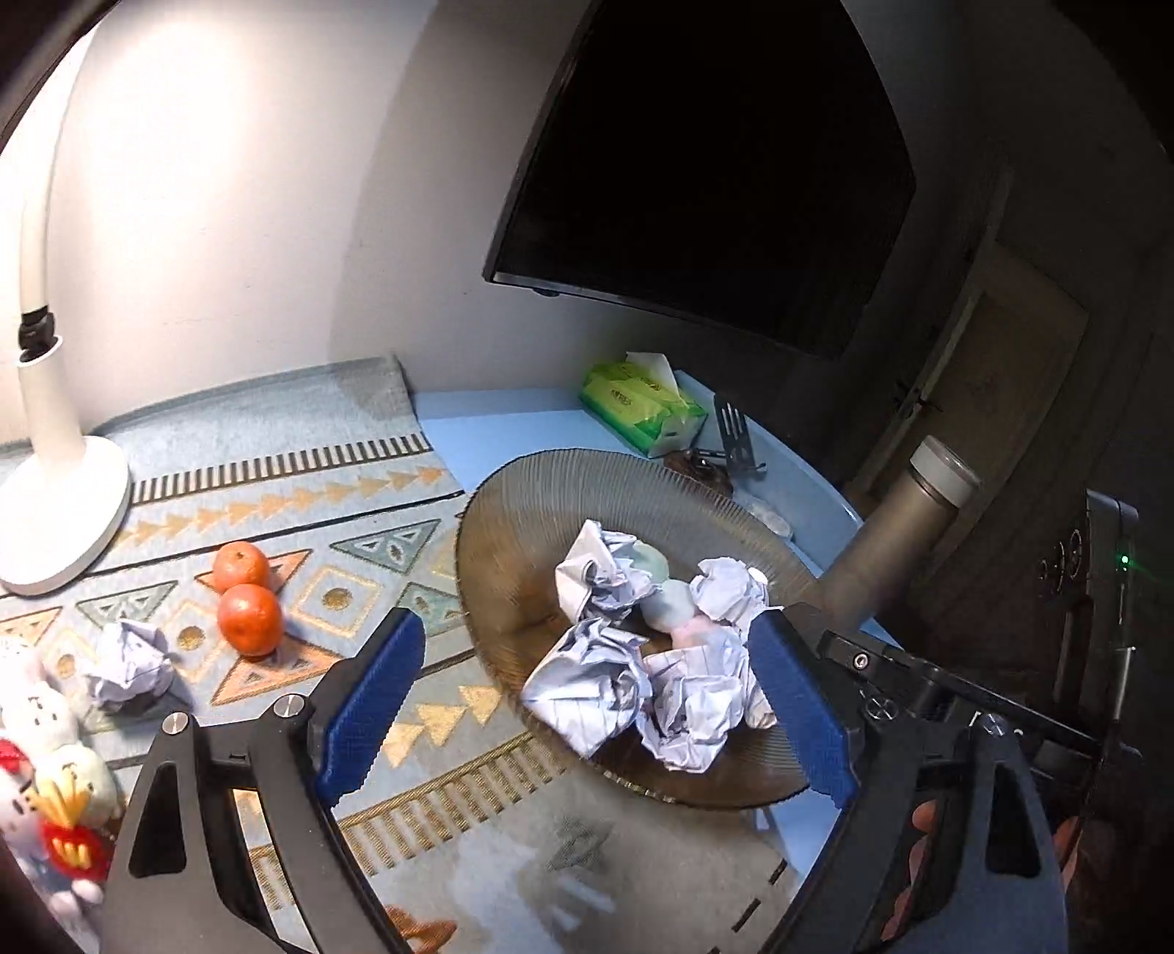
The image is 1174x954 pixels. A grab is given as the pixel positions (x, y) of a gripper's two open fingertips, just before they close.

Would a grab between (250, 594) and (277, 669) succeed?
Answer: Yes

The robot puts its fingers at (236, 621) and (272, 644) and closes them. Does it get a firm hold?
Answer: No

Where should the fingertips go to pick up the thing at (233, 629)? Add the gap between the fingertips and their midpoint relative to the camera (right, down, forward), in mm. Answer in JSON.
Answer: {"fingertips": [[206, 603], [317, 634]], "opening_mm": 75, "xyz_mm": [-181, 73, 198]}

